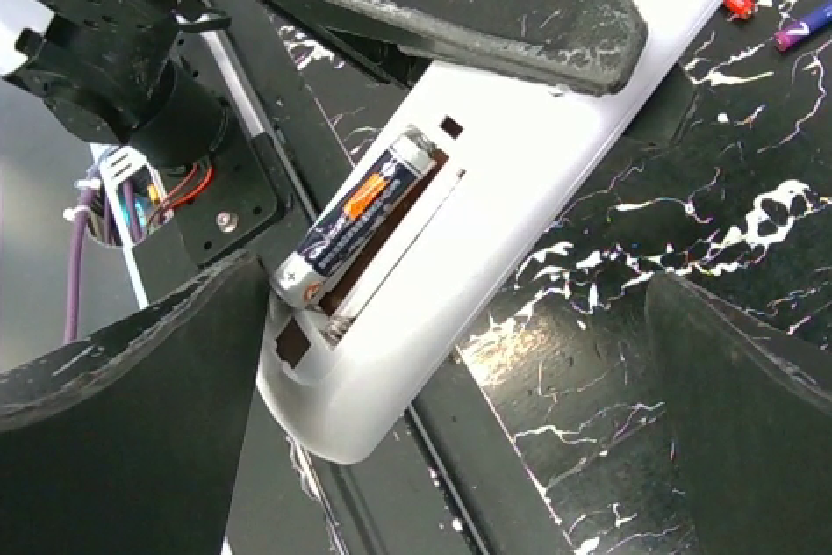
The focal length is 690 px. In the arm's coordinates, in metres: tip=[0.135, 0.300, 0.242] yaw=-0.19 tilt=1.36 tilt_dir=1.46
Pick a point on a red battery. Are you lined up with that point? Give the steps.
Red battery: at (746, 11)
Where the gripper would land if lowered vertically: (462, 293)
Offset right in the image ~ 0.105 m
Offset up in the image ~ 0.233 m
Image right, in the arm's axes = (cos(yaw), sin(yaw)) = (cos(-0.19), sin(-0.19)) = (0.982, -0.189)
Image up, in the arm's axes = (-sin(yaw), cos(yaw)) = (0.189, 0.982)
Move = offset right * image right + offset up * image up = 0.105 * (0.982, -0.189) + 0.233 * (0.189, 0.982) = (0.147, 0.209) m
Goal = tip + move = (0.135, 0.300) + (0.147, 0.209) = (0.282, 0.509) m
Distance to move = sqrt(0.147**2 + 0.209**2) = 0.256 m
Lined up (within 0.02 m)? 0.256 >= 0.02, so no
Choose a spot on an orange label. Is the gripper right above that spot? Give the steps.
Orange label: at (364, 197)
Where the gripper would land if lowered vertically: (462, 293)
Offset right in the image ~ -0.013 m
Offset up in the image ~ 0.015 m
Image right, in the arm's axes = (cos(yaw), sin(yaw)) = (cos(-0.19), sin(-0.19)) = (0.982, -0.189)
Image up, in the arm's axes = (-sin(yaw), cos(yaw)) = (0.189, 0.982)
Move = offset right * image right + offset up * image up = -0.013 * (0.982, -0.189) + 0.015 * (0.189, 0.982) = (-0.010, 0.017) m
Goal = tip + move = (0.135, 0.300) + (-0.010, 0.017) = (0.125, 0.317) m
Distance to move = sqrt((-0.010)**2 + 0.017**2) = 0.01972 m
Lined up (within 0.02 m)? 0.01972 < 0.02, so yes
